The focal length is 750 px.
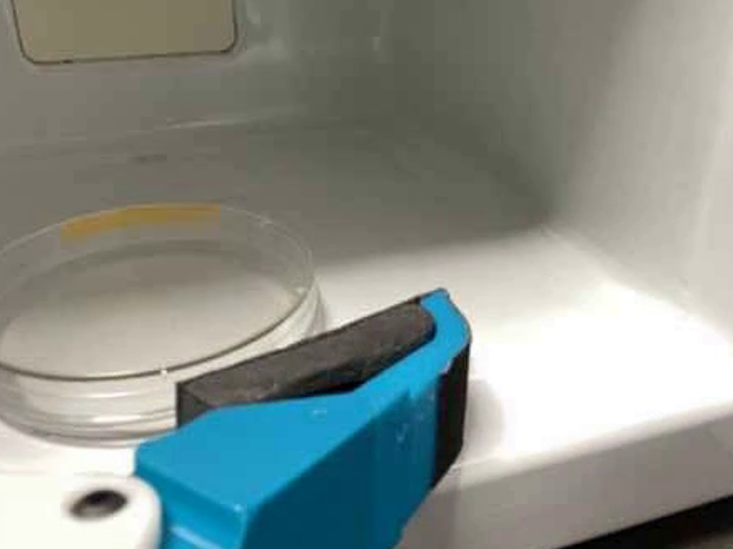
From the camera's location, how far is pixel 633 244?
9.76 inches

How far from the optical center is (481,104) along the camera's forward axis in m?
0.338

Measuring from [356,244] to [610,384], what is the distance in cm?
11.7

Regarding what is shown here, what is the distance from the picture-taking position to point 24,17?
0.359 meters

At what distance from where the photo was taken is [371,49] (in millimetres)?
424

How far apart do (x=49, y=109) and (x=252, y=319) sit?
0.734ft

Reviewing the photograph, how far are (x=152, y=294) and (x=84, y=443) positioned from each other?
0.067 meters

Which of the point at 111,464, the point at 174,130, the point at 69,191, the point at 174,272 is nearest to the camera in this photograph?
the point at 111,464

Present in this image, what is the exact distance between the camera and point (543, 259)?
0.277 m

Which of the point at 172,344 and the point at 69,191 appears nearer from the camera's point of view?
the point at 172,344

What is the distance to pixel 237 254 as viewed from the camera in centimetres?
26.4

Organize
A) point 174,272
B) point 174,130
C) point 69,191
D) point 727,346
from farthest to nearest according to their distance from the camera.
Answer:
point 174,130
point 69,191
point 174,272
point 727,346

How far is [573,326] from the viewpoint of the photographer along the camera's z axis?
0.235m

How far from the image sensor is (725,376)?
0.208 meters

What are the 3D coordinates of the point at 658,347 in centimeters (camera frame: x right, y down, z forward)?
(8.4, 2.1, 22.2)

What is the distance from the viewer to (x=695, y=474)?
0.207m

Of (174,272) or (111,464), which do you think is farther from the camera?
(174,272)

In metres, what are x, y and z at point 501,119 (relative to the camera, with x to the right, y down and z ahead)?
(0.059, -0.067, 0.323)

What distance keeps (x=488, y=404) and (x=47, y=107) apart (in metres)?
0.295

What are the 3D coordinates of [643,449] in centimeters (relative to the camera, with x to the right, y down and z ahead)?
(7.0, 4.4, 19.5)

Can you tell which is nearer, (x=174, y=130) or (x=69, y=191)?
(x=69, y=191)

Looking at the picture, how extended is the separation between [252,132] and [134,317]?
209 mm

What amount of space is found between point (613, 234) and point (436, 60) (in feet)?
0.513
